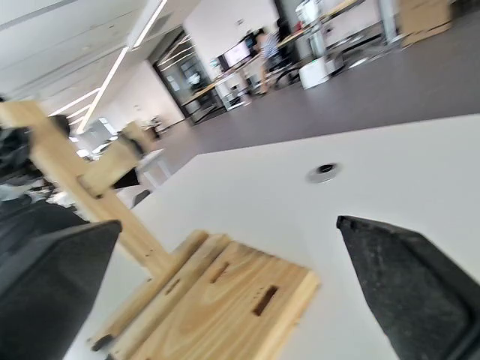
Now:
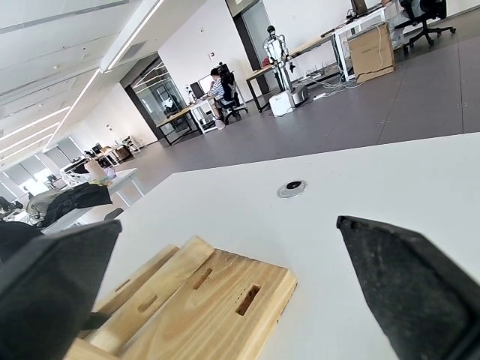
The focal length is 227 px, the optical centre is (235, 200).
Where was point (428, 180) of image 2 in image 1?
out of view
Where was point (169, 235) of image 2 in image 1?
[193, 219]
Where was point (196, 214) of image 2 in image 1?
[220, 199]
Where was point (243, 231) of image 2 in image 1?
[266, 220]
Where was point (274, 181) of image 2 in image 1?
[303, 164]
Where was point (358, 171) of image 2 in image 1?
[401, 154]
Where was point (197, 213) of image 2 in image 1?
[220, 198]
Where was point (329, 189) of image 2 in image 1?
[365, 175]
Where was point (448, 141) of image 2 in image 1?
out of view
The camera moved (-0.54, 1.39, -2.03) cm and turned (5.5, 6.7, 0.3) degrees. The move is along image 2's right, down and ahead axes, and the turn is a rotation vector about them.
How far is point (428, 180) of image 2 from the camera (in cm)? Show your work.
In image 1: out of view, so can't triangulate
Estimated depth ~ 29.6 cm
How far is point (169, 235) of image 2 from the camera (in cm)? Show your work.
In image 1: (193, 219)
Lens distortion: small
Without the rotation = (193, 219) rotated by (-5.5, -6.7, -0.3) degrees = (164, 242)
Parallax in y = 242 - 235 = 7 px, too small to triangulate
Estimated depth ~ 50.9 cm
